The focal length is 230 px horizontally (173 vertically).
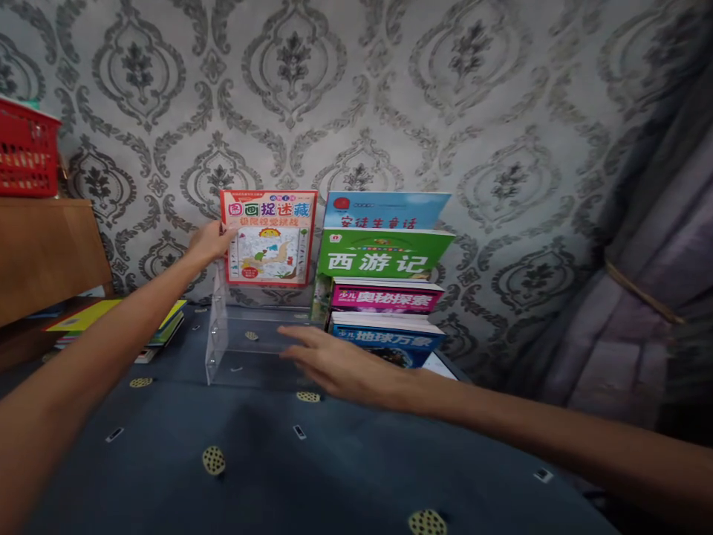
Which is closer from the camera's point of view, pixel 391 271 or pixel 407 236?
pixel 407 236

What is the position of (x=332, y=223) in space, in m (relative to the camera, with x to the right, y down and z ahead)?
(-0.038, -0.091, 0.381)

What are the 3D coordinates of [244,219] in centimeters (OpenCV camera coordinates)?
(-19.3, -11.6, 38.1)

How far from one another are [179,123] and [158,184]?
192 millimetres

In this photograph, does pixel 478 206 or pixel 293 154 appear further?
pixel 478 206

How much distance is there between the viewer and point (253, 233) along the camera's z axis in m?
0.397

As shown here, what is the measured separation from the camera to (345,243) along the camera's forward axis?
36.6cm

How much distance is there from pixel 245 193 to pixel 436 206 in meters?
0.294

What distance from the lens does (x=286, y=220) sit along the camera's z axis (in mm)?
403

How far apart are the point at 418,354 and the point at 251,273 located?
32.4 centimetres

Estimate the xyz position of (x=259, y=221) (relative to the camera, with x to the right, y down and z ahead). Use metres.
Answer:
(-0.166, -0.110, 0.390)

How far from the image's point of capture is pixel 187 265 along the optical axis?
256mm

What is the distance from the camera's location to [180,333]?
479 millimetres

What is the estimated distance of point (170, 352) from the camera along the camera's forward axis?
16.52 inches

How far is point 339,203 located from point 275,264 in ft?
0.605

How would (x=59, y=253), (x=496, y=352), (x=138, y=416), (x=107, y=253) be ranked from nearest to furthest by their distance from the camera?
1. (x=138, y=416)
2. (x=59, y=253)
3. (x=107, y=253)
4. (x=496, y=352)

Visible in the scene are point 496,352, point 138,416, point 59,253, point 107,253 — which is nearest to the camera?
point 138,416

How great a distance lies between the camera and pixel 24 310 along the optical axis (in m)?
0.296

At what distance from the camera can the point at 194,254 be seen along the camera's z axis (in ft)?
0.892

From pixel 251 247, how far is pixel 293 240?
3.18 inches

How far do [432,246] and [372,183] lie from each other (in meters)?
0.345

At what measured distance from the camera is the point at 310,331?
0.296 m
